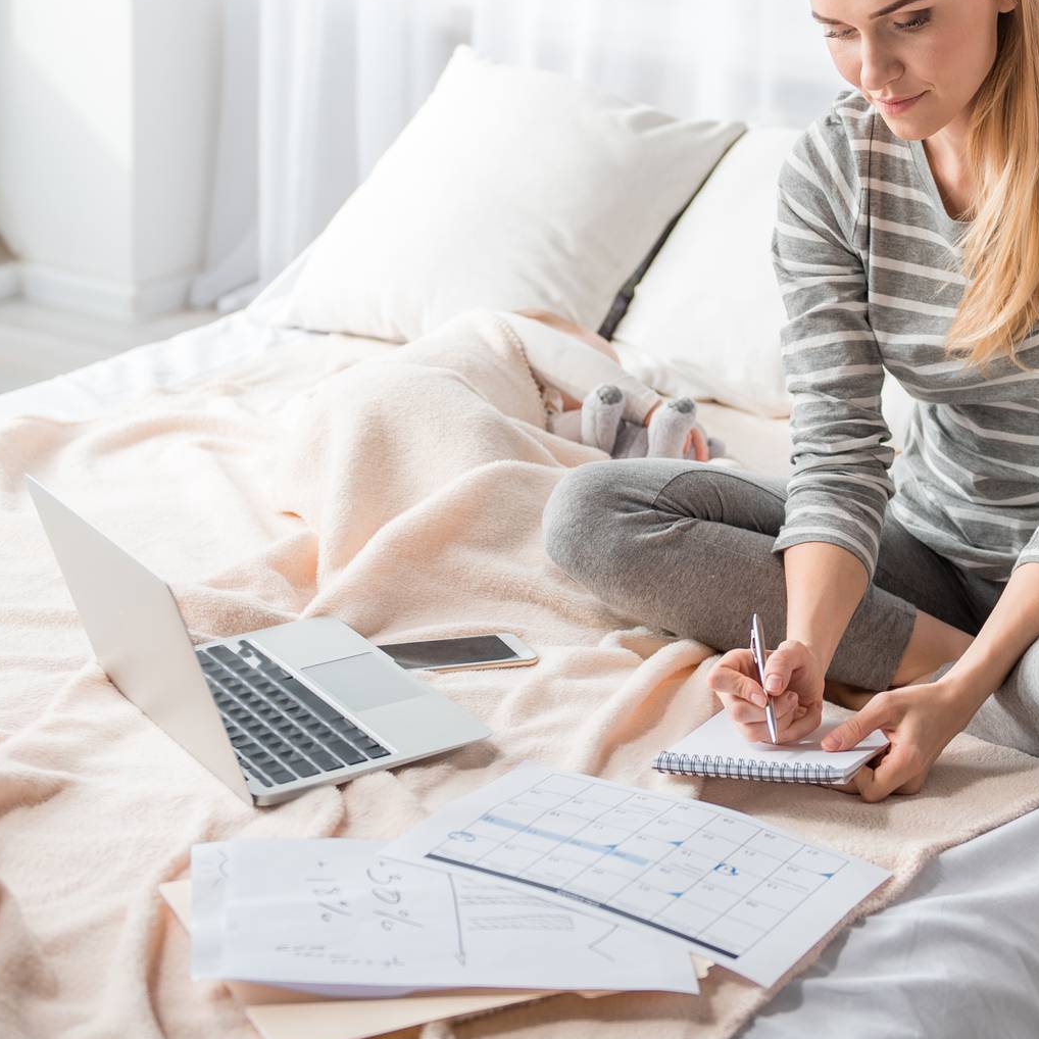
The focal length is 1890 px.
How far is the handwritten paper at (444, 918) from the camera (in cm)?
116.8
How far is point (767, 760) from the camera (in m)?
1.389
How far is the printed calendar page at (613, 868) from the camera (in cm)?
126.9
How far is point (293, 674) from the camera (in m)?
1.439
